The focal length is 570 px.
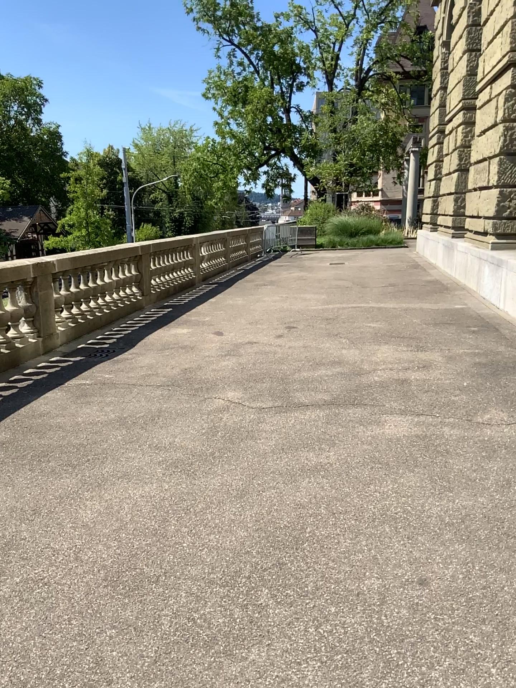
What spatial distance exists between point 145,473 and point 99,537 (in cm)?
67

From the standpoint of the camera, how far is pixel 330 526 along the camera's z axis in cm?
272

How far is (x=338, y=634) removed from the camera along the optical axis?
203 centimetres

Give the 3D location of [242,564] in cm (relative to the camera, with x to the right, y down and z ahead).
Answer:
(-6, 97, 244)

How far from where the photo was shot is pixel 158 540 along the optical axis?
266cm

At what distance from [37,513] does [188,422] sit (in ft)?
4.51

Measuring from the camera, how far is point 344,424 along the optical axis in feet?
13.1

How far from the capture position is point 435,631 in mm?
2037

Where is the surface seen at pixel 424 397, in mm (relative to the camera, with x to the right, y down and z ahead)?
(1321, 483, 4504)

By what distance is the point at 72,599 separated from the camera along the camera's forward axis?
2.26 meters

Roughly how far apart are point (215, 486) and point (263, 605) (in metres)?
1.00

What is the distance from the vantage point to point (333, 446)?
3635 mm

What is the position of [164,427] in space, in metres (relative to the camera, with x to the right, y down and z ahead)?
(-0.66, 0.65, 4.07)

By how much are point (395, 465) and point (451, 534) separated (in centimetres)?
74

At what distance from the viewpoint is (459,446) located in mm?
3635

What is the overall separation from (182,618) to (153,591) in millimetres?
213

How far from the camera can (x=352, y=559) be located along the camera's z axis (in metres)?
2.47
